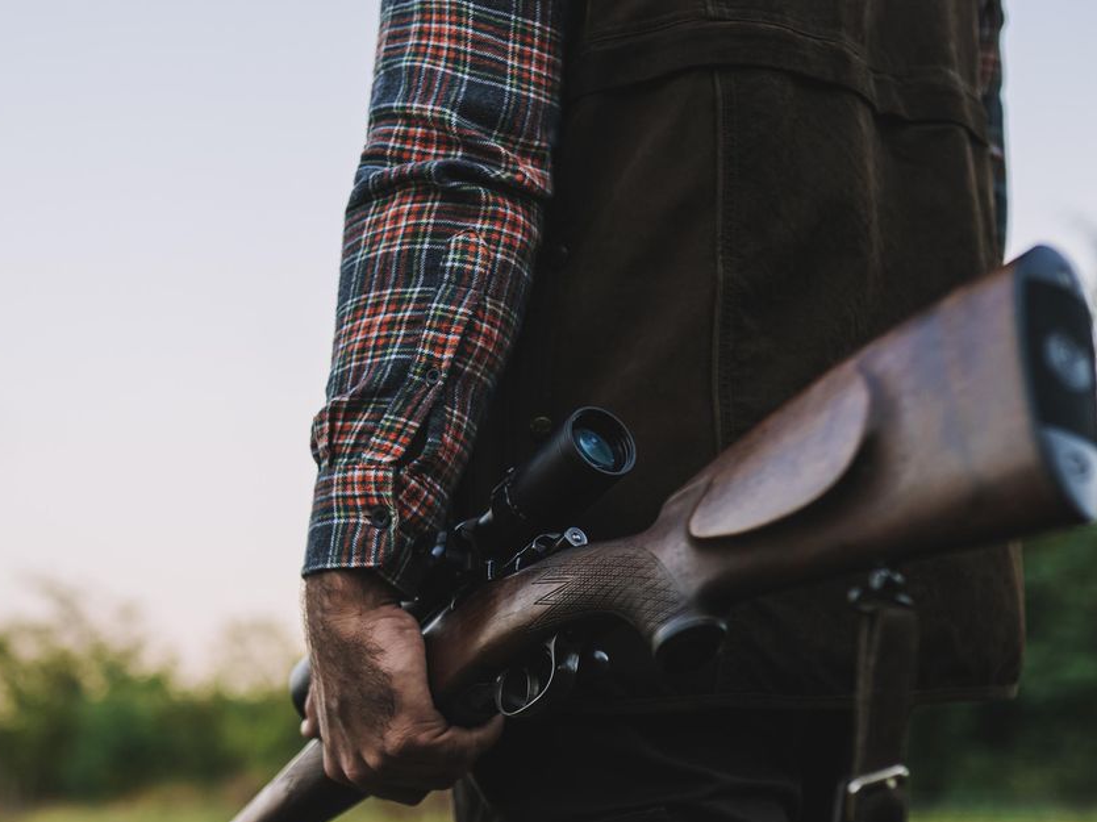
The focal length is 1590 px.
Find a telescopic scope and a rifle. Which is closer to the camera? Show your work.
Telescopic scope: pixel (555, 483), depth ≈ 99.8 cm
Rifle: pixel (729, 530), depth ≈ 88.5 cm
Compare the depths: 88.5 < 99.8
Answer: rifle
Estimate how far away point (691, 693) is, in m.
1.038
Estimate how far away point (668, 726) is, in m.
1.055
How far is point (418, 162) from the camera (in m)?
1.068
